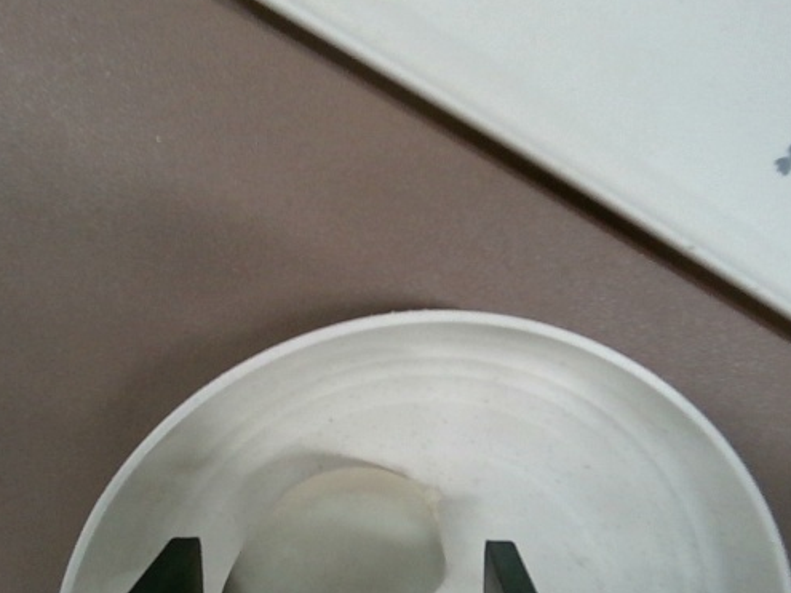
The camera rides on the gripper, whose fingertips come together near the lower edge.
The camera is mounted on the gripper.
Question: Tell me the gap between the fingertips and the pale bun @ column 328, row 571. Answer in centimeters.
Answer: I'd put it at 1.2 cm.

